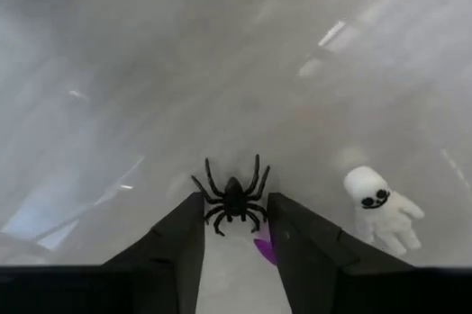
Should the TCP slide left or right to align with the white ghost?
Right.
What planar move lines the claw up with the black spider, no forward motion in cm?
Left 0.2 centimetres and up 0.6 centimetres.
